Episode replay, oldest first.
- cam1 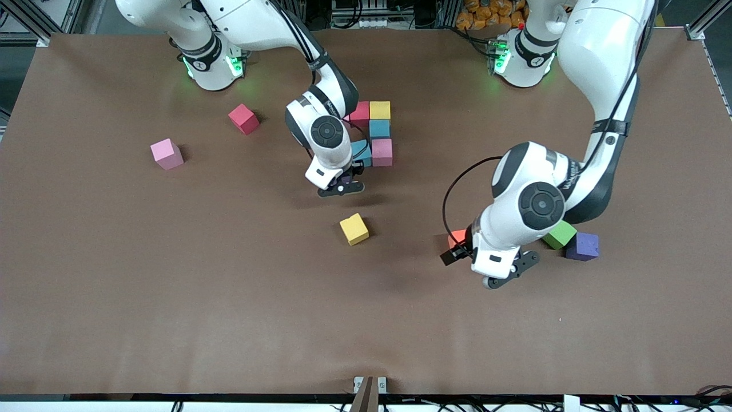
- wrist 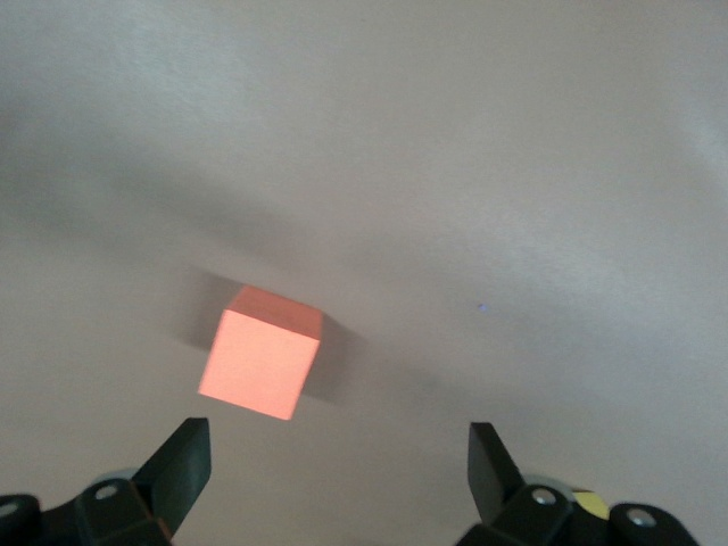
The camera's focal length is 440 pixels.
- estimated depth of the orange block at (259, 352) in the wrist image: 10.8 in
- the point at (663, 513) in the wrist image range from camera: 3.8 in
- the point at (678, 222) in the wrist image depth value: 13.0 in
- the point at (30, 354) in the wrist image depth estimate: 13.0 in
